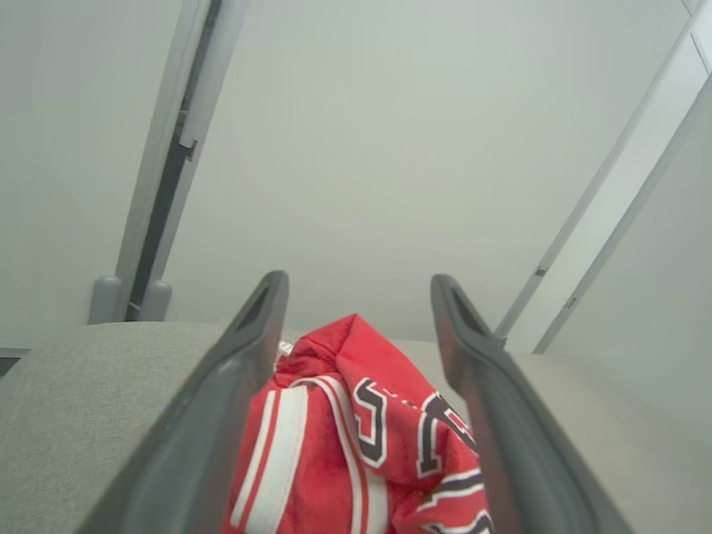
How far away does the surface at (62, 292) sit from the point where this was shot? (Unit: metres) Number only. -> 0.580
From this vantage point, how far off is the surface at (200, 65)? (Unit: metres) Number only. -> 0.528
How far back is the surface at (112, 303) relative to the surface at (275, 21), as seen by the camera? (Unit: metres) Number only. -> 0.084
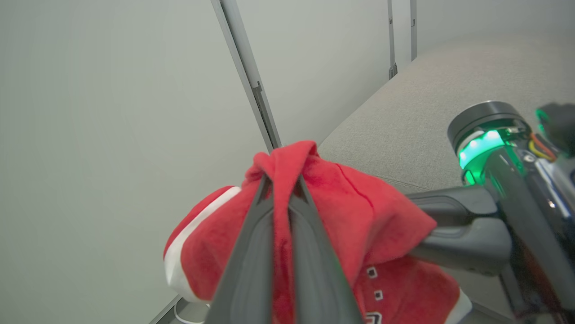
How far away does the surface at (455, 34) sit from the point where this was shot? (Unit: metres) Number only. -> 1.153
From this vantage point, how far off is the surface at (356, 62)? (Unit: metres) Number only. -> 1.128
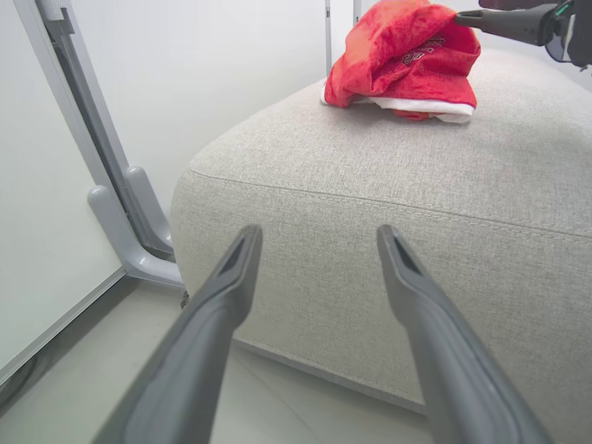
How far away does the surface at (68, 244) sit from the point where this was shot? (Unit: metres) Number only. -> 0.518
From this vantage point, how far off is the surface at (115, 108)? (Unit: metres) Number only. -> 0.543
